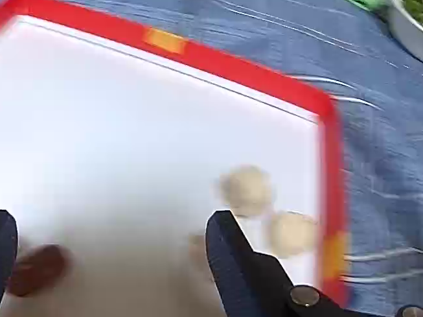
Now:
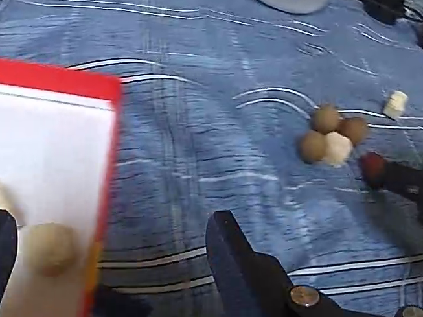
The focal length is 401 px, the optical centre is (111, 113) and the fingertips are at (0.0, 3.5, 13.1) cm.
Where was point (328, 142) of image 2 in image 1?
out of view
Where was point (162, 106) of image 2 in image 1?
[358, 127]
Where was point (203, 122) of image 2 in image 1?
[393, 147]
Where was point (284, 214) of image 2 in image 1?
out of view
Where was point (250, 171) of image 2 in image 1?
out of view
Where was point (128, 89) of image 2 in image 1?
[334, 106]
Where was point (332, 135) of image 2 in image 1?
out of view
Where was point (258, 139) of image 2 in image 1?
out of view
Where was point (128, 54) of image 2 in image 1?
[330, 74]
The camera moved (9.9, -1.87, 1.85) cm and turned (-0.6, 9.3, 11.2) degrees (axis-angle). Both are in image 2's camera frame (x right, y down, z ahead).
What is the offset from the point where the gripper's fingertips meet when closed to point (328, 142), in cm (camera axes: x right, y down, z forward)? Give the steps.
Same point in image 1: out of view, so can't triangulate
Estimated depth ≈ 23.7 cm
Right of the camera ≈ 14.3 cm
Down from the camera ≈ 1.9 cm
From the fingertips = (right, down, depth) − fingertips = (14.3, 1.9, 23.7) − (0.0, 3.5, 13.1) = (14.3, -1.6, 10.6) cm
Is that point where the fingertips would close? no
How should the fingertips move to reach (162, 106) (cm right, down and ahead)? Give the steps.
Same point in image 1: (358, 127)
Lens distortion: too large to triangulate
Estimated depth ≈ 24.6 cm
Right of the camera = (x − centre x) × depth ÷ focal length = (162 − 111) × 24.6 ÷ 401 = 3.1 cm
Down from the camera = (y − centre y) × depth ÷ focal length = (106 − 113) × 24.6 ÷ 401 = -0.4 cm
From the fingertips = (right, down, depth) − fingertips = (3.1, -0.4, 24.6) − (0.0, 3.5, 13.1) = (3.1, -3.9, 11.5) cm
Is that point where the fingertips would close? no
